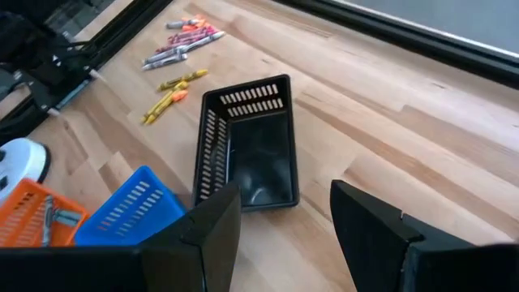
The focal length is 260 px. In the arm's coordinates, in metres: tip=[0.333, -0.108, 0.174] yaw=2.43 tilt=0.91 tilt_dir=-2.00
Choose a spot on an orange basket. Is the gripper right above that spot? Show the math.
Orange basket: at (22, 210)
Spot straight below the gripper: (337, 248)
Error right in the image ≈ -0.422 m
Error up in the image ≈ 0.057 m
Image right, in the arm's axes = (cos(yaw), sin(yaw)) = (cos(2.43), sin(2.43)) = (-0.757, 0.653)
Image up, in the arm's axes = (-sin(yaw), cos(yaw)) = (-0.653, -0.757)
Move = error right × image right + error up × image up = -0.422 × (-0.757, 0.653) + 0.057 × (-0.653, -0.757) = (0.282, -0.319) m
Target = tip + move = (0.333, -0.108) + (0.282, -0.319) = (0.615, -0.427) m
Distance to move = √(0.282² + (-0.319)²) = 0.426 m
Lined up (within 0.02 m)? 0.426 ≥ 0.02, so no
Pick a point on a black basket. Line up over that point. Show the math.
Black basket: at (246, 153)
Spot straight below the gripper: (337, 248)
Error right in the image ≈ -0.100 m
Error up in the image ≈ 0.117 m
Image right, in the arm's axes = (cos(yaw), sin(yaw)) = (cos(2.43), sin(2.43)) = (-0.757, 0.653)
Image up, in the arm's axes = (-sin(yaw), cos(yaw)) = (-0.653, -0.757)
Move = error right × image right + error up × image up = -0.100 × (-0.757, 0.653) + 0.117 × (-0.653, -0.757) = (-0.001, -0.154) m
Target = tip + move = (0.333, -0.108) + (-0.001, -0.154) = (0.332, -0.262) m
Distance to move = √((-0.001)² + (-0.154)²) = 0.154 m
Lined up before the move (within 0.02 m)? 0.154 ≥ 0.02, so no
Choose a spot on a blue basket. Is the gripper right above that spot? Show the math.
Blue basket: at (143, 208)
Spot straight below the gripper: (337, 248)
Error right in the image ≈ -0.235 m
Error up in the image ≈ 0.054 m
Image right, in the arm's axes = (cos(yaw), sin(yaw)) = (cos(2.43), sin(2.43)) = (-0.757, 0.653)
Image up, in the arm's axes = (-sin(yaw), cos(yaw)) = (-0.653, -0.757)
Move = error right × image right + error up × image up = -0.235 × (-0.757, 0.653) + 0.054 × (-0.653, -0.757) = (0.143, -0.194) m
Target = tip + move = (0.333, -0.108) + (0.143, -0.194) = (0.476, -0.302) m
Distance to move = √(0.143² + (-0.194)²) = 0.241 m
Lined up (within 0.02 m)? 0.241 ≥ 0.02, so no
